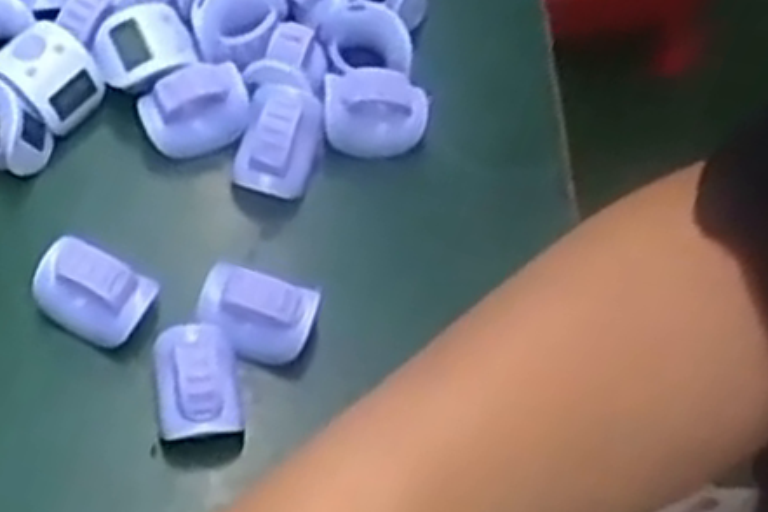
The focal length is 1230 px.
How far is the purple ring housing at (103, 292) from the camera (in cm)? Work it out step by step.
Edges: (39, 261), (140, 322)
Actual size: about 4.3 cm
Apparent size = sqrt((140 - 39)^2 + (322 - 261)^2) = 118 px
Depth = focal length * actual size / apparent size = 1230 * 4.3 / 118 = 44.8 cm
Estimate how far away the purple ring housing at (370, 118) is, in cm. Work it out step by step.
Edges: (324, 113), (429, 113)
Actual size: about 4.1 cm
Apparent size = 429 - 324 = 105 px
Depth = focal length * actual size / apparent size = 1230 * 4.1 / 105 = 48.0 cm
